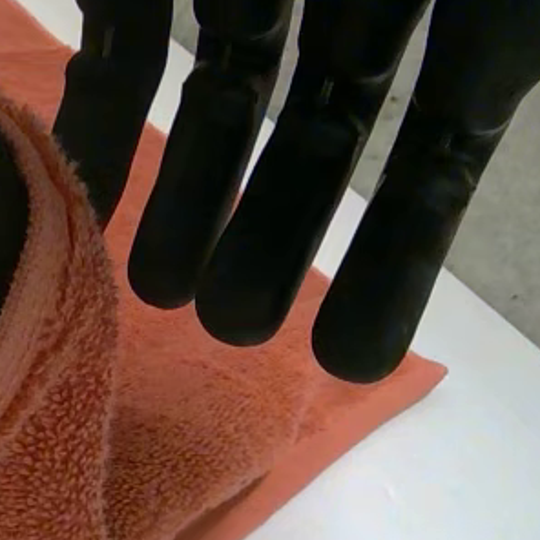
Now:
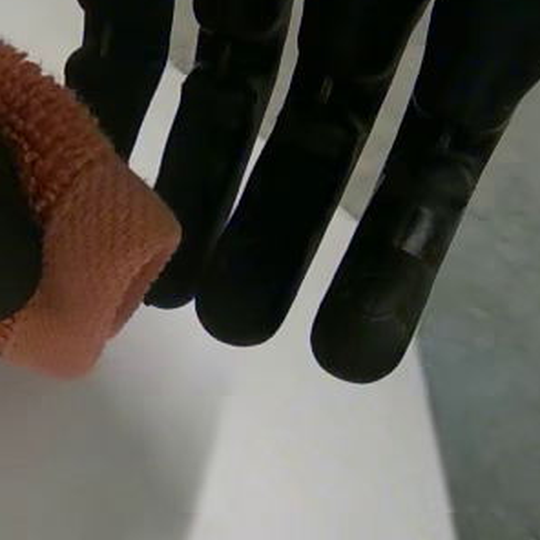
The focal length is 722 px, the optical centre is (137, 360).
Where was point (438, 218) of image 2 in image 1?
on the gripper
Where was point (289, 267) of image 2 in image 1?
on the gripper
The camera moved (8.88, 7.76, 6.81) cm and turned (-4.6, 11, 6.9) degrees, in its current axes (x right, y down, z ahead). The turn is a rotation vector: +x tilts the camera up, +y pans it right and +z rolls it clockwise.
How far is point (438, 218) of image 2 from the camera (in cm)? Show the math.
In image 1: it moves with the camera, so can't triangulate
Depth ≈ 11.6 cm
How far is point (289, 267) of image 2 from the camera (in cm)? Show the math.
In image 1: it moves with the camera, so can't triangulate
Depth ≈ 12.7 cm
